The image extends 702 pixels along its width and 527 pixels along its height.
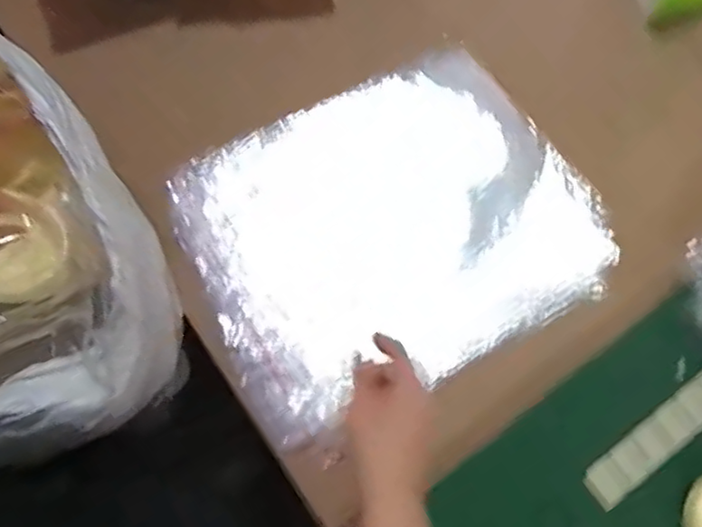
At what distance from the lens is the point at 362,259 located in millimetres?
711

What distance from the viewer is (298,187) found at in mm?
727

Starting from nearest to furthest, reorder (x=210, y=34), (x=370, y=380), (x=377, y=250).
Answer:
(x=370, y=380) → (x=377, y=250) → (x=210, y=34)

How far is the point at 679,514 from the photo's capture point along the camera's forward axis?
2.096 feet

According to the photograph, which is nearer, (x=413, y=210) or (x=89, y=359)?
(x=89, y=359)

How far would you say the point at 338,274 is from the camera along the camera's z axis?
2.321 feet

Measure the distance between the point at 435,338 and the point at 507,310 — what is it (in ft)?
0.270

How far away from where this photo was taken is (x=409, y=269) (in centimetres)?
70.7

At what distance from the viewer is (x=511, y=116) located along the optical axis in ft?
2.448

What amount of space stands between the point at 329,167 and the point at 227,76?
22.7cm

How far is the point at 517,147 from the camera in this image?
2.421ft

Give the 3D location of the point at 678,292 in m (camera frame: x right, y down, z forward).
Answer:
(0.350, 0.030, 0.688)

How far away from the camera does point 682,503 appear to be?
640 mm

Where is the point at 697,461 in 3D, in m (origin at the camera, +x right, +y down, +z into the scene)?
(0.347, 0.198, 0.645)

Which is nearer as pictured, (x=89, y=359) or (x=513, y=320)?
(x=89, y=359)

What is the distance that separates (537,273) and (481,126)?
0.182m

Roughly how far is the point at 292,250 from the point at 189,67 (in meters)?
0.303

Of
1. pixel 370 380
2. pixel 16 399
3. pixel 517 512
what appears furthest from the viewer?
pixel 517 512

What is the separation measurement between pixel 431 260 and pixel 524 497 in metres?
0.259

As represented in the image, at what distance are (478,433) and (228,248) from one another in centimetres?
32.8

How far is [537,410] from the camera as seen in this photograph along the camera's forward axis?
2.168 ft

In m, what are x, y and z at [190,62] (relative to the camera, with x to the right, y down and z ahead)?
(-0.205, -0.256, 0.838)

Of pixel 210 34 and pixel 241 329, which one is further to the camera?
pixel 210 34
